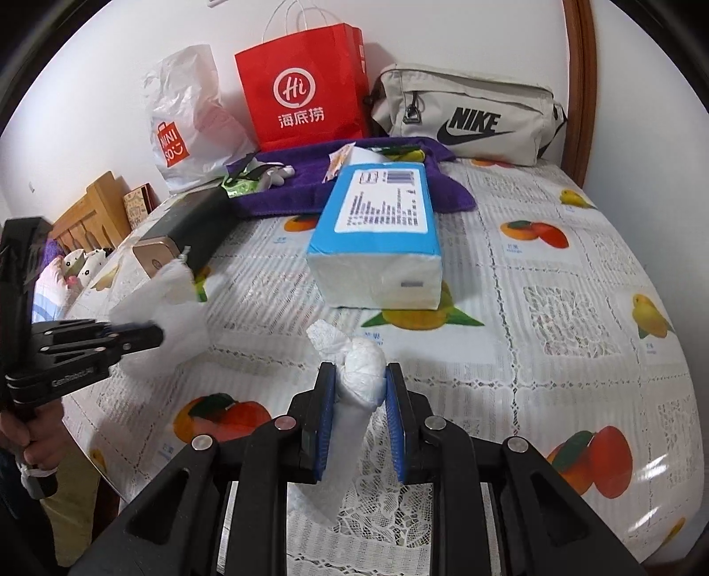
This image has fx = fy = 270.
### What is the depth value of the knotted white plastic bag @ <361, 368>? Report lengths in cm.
11.2 cm

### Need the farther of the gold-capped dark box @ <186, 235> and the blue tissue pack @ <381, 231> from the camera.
the gold-capped dark box

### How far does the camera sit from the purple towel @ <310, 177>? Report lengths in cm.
40.0 cm

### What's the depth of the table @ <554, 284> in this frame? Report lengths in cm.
20.1 cm

